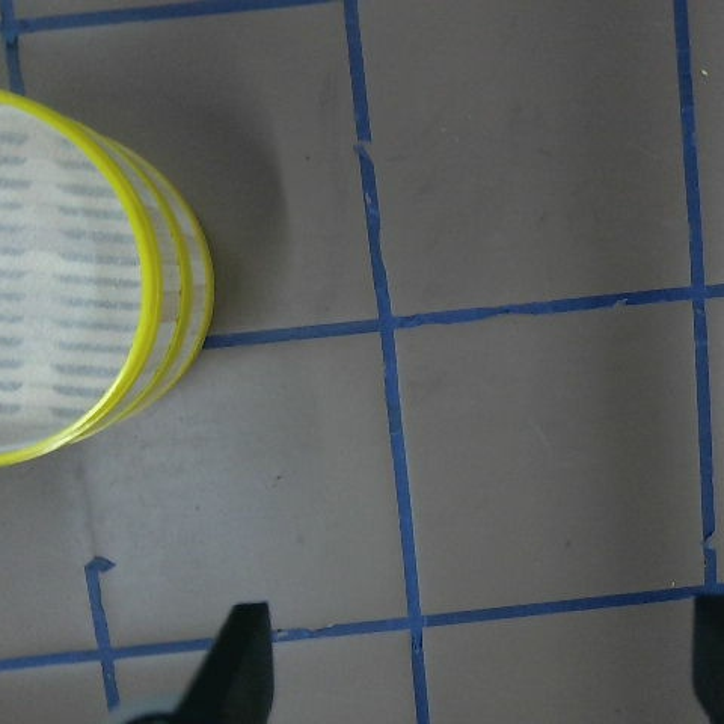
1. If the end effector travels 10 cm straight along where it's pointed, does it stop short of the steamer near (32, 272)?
Yes
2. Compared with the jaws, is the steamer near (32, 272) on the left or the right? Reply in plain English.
In the photo, the steamer near (32, 272) is found to the left of the gripper.
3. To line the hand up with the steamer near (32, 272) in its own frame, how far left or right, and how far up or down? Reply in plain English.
In the end effector's frame, pointing the fingers straight at the steamer near (32, 272) calls for a shift of 25.3 cm to the left and 8.2 cm up.
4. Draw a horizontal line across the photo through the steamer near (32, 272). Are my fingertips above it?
No.
